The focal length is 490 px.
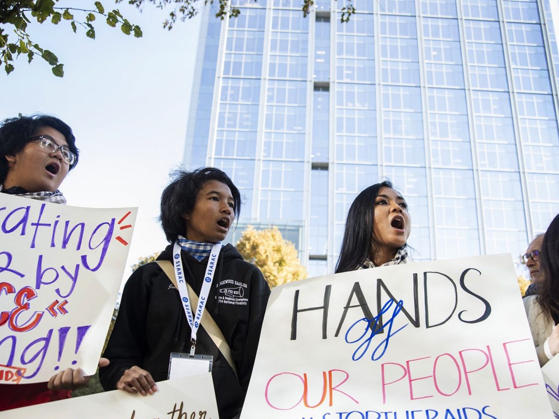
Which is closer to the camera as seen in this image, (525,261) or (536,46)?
(525,261)

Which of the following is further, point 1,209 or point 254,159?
point 254,159

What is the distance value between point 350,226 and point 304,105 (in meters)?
45.9

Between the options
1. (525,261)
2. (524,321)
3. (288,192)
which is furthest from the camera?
(288,192)

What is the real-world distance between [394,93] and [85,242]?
4890 cm

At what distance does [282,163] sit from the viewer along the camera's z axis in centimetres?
4529

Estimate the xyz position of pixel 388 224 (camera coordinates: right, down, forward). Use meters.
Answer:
(0.54, 0.08, 2.44)

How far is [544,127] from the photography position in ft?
151

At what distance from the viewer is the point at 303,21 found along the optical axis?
51054 mm

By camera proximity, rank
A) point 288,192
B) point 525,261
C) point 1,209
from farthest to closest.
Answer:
point 288,192
point 525,261
point 1,209

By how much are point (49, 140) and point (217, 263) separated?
1.01 metres

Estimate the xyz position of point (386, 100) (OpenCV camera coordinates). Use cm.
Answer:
(1032, -1051, 4763)

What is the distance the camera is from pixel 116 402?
5.51ft

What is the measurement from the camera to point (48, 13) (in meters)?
2.20

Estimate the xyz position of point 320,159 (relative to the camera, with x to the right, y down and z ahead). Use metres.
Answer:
(3.80, -4.59, 45.71)

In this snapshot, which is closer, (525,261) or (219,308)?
(219,308)

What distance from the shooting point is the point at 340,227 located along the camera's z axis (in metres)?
42.6

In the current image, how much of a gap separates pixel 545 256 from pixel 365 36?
52.5 metres

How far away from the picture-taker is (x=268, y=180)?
44609 mm

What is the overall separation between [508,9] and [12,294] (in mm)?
58384

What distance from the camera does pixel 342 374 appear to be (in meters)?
1.73

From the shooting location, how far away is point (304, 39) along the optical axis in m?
50.3

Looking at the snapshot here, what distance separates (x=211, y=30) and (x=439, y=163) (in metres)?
26.9
